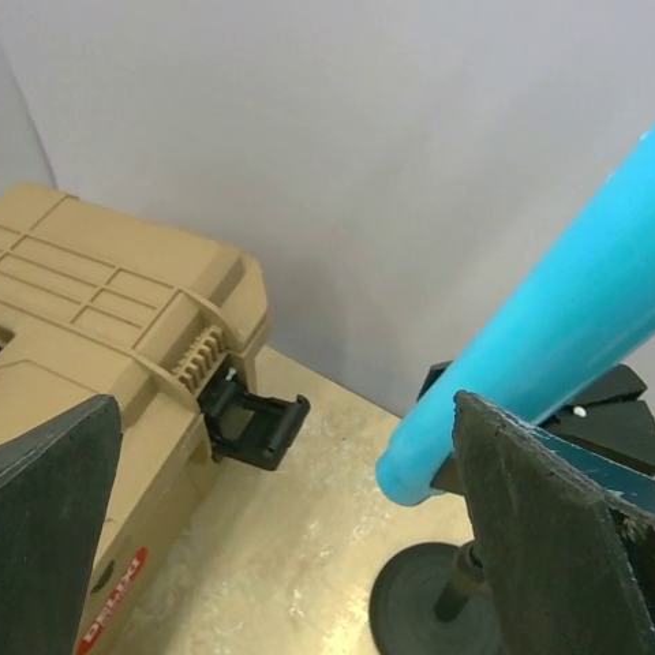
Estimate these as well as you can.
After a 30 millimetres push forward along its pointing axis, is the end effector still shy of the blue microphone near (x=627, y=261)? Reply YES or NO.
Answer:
NO.
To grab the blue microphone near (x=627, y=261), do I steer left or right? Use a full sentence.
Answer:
To reach the blue microphone near (x=627, y=261), the hand has to go right.
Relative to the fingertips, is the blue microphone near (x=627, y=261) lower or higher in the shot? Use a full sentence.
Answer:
In the shot, the blue microphone near (x=627, y=261) appears higher than the fingertips.
